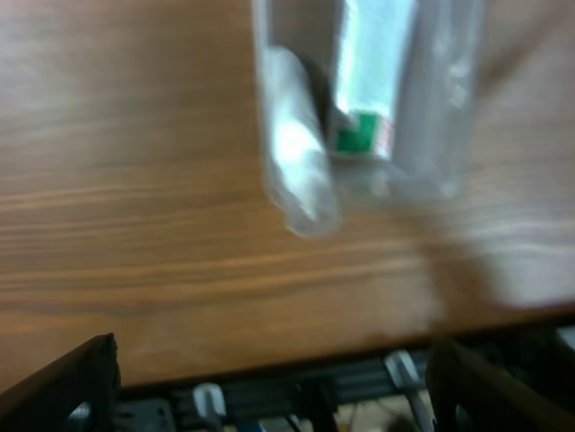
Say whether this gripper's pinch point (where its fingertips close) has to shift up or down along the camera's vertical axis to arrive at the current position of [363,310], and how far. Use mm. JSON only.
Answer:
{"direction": "down", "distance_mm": 64}

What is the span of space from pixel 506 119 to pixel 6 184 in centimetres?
44.1

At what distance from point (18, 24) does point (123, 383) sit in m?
0.342

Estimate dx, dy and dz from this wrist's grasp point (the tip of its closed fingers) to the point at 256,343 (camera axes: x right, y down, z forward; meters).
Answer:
(-0.028, 0.099, 0.310)

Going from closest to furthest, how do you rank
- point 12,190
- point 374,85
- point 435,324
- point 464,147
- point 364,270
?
point 374,85 → point 12,190 → point 464,147 → point 364,270 → point 435,324

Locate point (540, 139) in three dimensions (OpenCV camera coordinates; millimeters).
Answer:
(236, -71, 367)

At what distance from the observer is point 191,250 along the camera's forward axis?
0.359 meters

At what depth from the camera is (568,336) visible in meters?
0.421

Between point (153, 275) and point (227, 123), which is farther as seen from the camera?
point (153, 275)

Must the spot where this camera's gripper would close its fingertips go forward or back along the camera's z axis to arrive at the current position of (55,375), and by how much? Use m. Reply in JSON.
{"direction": "back", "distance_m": 0.025}

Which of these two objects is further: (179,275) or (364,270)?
(364,270)

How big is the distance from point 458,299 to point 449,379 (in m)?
0.368

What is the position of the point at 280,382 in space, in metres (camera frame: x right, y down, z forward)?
(-0.007, 0.172, 0.402)

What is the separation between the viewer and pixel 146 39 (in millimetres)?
297

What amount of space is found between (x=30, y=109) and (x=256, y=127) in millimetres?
182

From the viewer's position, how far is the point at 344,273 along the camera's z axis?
389mm

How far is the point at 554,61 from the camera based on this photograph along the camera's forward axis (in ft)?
1.128

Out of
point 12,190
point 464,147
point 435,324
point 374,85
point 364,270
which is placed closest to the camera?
point 374,85

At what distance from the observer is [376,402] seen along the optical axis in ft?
1.391

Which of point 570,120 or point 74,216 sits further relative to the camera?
point 570,120

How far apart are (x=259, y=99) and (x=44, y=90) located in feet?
0.556

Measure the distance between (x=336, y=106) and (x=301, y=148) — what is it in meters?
0.088

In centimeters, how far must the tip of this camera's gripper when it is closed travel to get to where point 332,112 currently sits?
24.2

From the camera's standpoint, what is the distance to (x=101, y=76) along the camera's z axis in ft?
0.988

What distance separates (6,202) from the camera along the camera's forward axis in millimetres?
323

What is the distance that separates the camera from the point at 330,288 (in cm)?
39.3

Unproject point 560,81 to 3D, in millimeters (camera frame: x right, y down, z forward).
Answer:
(242, -120, 350)
